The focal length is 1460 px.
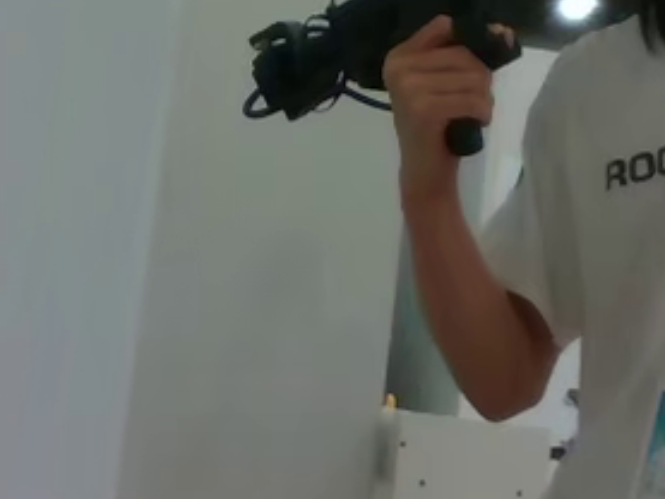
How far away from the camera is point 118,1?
75.0 cm

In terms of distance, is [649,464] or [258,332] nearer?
[649,464]

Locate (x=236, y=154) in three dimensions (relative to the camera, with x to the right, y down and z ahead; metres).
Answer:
(-0.120, -0.119, 1.824)

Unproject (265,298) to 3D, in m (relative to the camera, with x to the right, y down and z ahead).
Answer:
(-0.083, 0.061, 1.815)

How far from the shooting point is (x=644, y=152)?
101.0 cm

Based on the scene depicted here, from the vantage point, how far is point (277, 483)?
179.7cm

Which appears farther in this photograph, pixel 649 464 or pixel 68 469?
pixel 649 464

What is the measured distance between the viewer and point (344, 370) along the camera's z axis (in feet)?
5.988

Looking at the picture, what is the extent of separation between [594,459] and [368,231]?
0.874m

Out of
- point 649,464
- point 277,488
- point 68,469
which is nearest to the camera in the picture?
point 68,469

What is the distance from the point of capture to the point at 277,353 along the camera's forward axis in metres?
1.811

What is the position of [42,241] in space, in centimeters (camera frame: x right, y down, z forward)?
(-14.6, -0.4, 73.4)

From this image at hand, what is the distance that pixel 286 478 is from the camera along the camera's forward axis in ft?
5.904

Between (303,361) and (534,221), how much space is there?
75.7cm

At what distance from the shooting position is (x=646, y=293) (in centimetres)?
98.3

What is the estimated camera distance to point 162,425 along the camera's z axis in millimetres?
1778

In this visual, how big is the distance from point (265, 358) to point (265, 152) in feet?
0.845

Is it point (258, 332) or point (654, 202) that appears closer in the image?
point (654, 202)

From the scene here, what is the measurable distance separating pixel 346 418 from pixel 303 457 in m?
0.071

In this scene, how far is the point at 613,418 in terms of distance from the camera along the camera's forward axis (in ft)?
3.236

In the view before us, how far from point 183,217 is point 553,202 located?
804 millimetres

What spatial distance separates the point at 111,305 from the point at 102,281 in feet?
0.043

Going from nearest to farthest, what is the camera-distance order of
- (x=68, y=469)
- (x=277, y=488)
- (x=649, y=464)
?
(x=68, y=469) → (x=649, y=464) → (x=277, y=488)
